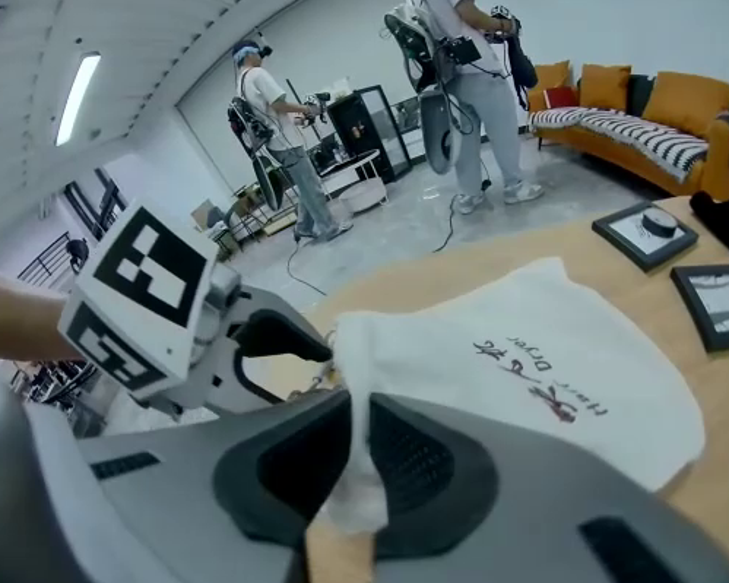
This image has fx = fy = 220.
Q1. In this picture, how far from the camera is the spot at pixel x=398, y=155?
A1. 7.6 feet

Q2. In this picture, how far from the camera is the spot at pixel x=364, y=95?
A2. 5.8 feet

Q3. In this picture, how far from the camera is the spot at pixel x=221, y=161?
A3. 9.0 feet

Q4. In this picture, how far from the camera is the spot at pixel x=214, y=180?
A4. 9.2 feet

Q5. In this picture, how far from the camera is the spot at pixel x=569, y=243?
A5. 0.8 feet

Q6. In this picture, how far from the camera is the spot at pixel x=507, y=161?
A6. 3.2 feet

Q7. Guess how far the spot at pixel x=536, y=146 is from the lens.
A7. 5.1 feet

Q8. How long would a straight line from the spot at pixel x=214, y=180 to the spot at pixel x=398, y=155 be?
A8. 9.0 feet

